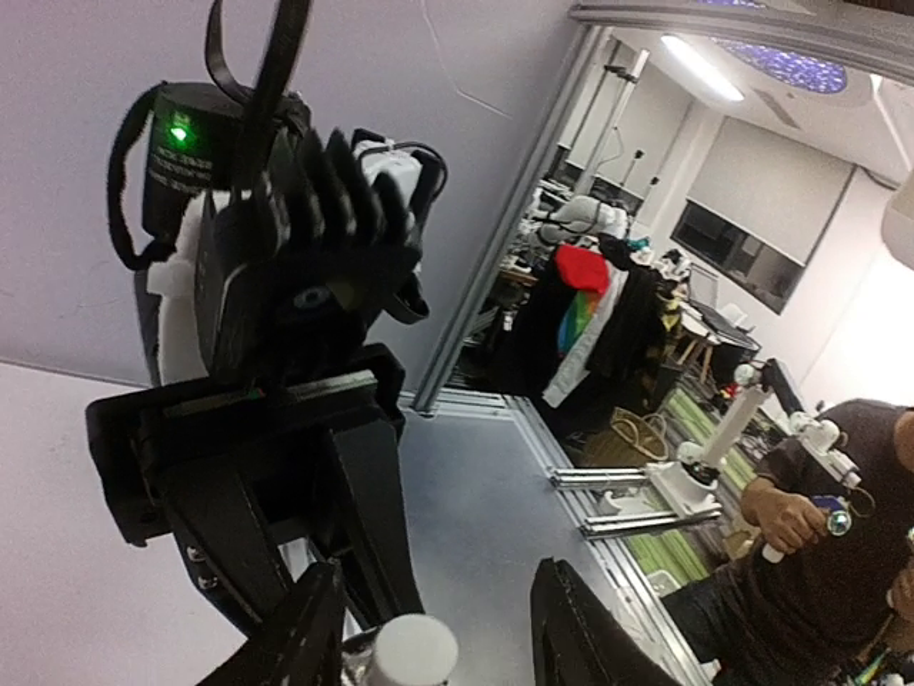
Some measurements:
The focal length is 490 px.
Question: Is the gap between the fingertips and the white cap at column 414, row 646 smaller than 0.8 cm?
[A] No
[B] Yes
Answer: [A] No

